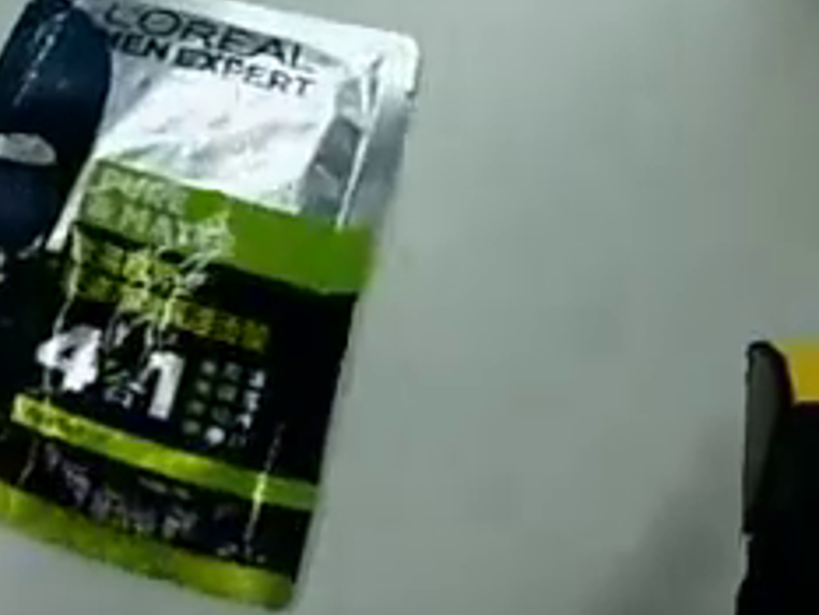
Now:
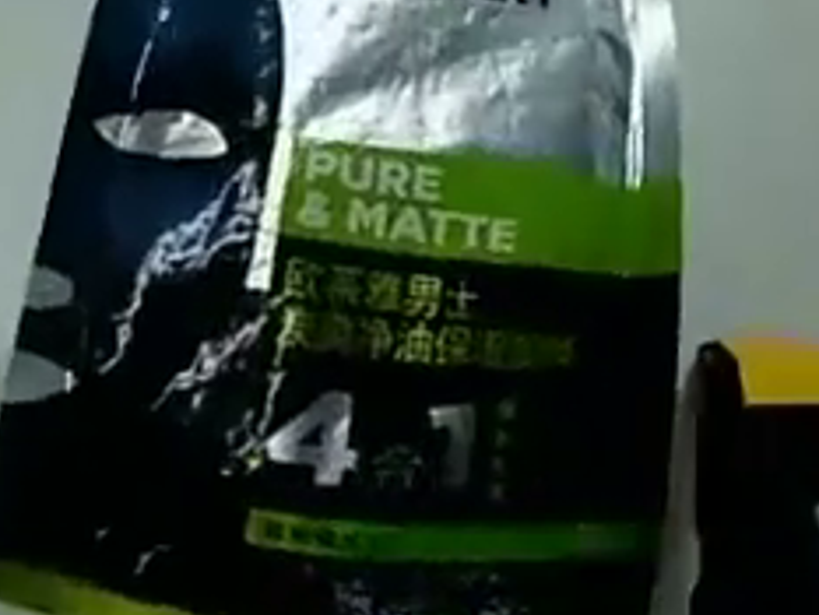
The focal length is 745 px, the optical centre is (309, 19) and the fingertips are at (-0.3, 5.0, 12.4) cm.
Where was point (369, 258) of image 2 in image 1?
[130, 245]
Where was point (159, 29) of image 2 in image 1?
[29, 84]
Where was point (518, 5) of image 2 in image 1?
[280, 94]
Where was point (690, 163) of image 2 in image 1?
[395, 220]
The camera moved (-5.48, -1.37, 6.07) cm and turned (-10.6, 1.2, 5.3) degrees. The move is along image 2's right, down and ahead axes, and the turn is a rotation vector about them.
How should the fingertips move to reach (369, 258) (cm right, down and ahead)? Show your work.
Match in image 1: (130, 245)
Lens distortion: small
Without the rotation = (130, 245) rotated by (10.6, -1.2, -5.3) degrees = (135, 117)
Parallax in x = 135 − 369 = -234 px
Pixels from centre = 135 − 309 = -174 px
Depth = (focal length × move right − pixels from centre × move ahead) / parallax = (745 × (-5.48) − (-174) × 6.07) / (-234) = (-4082.6 − (-1056.18)) / (-234) = -3026.42 / (-234) = 12.9 cm
Right of the camera ≈ 1.1 cm
Down from the camera ≈ 4.3 cm
From the fingertips = (right, down, depth) − fingertips = (1.1, 4.3, 12.9) − (-0.3, 5.0, 12.4) = (1.4, -0.7, 0.5) cm
Between the fingers? yes
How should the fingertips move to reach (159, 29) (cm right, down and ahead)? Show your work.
Match in image 1: (29, 84)
Lens distortion: too large to triangulate
Estimated depth ≈ 14.2 cm
Right of the camera = (x − centre x) × depth / focal length = (159 − 309) × 14.2 / 745 = -2.9 cm
Down from the camera = (y − centre y) × depth / focal length = (29 − 19) × 14.2 / 745 = 0.2 cm
From the fingertips = (right, down, depth) − fingertips = (-2.9, 0.2, 14.2) − (-0.3, 5.0, 12.4) = (-2.6, -4.8, 1.8) cm
Between the fingers? no
